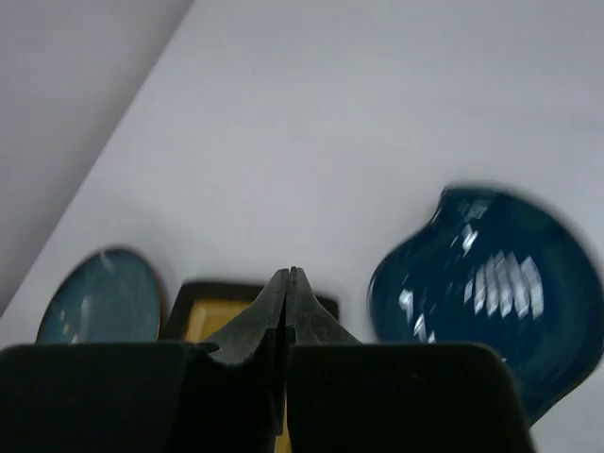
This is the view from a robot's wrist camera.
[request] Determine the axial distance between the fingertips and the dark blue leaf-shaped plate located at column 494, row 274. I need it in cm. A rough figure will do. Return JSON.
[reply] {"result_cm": 7}
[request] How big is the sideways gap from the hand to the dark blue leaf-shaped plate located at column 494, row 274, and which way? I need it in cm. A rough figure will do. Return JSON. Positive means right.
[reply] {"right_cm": 15}
